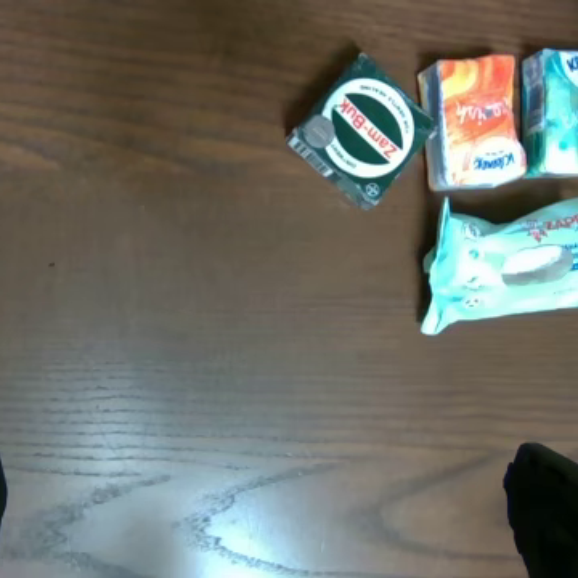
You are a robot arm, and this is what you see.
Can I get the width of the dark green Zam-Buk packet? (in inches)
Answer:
2.3 inches.
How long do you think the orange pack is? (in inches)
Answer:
2.9 inches.
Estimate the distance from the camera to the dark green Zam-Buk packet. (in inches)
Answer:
11.7 inches.
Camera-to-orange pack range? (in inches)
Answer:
11.8 inches.
